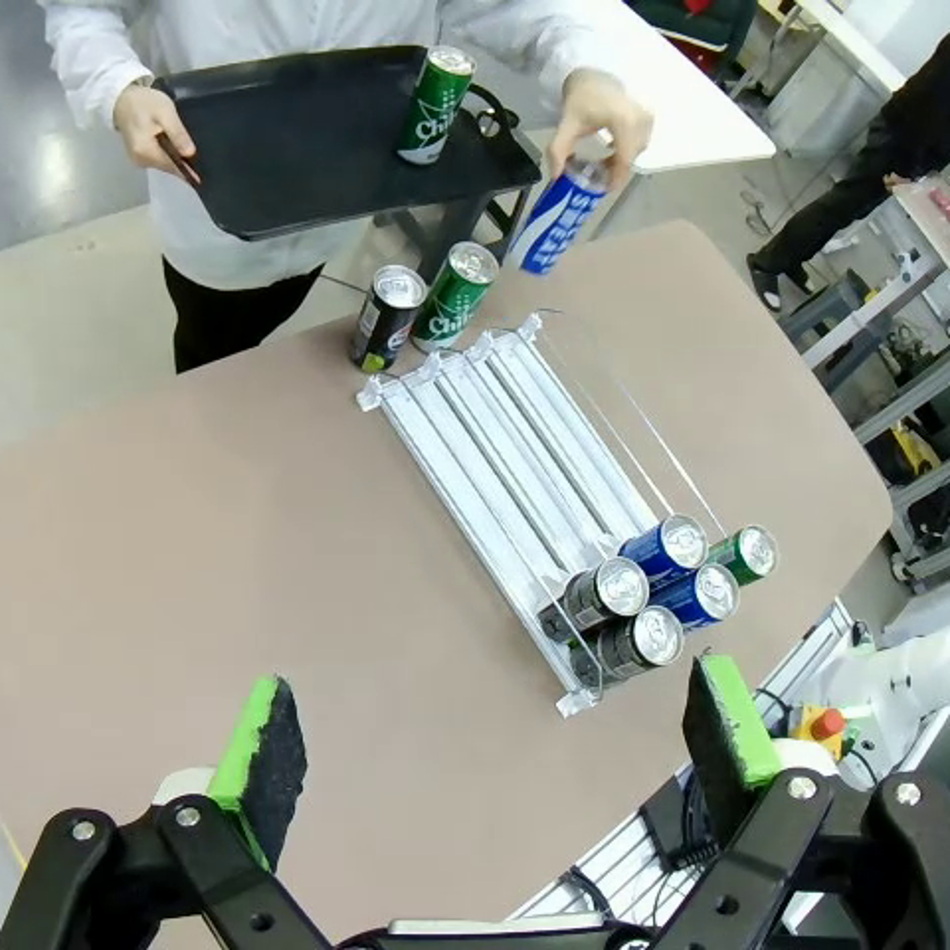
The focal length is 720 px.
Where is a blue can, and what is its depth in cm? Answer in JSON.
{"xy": [669, 549], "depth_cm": 60.1}
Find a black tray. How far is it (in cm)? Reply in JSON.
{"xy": [295, 133], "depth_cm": 68.0}
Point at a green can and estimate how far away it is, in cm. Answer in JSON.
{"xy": [749, 553], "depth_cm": 63.0}
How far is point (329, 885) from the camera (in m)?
0.53
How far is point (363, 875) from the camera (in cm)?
53.9
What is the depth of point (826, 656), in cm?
99.7
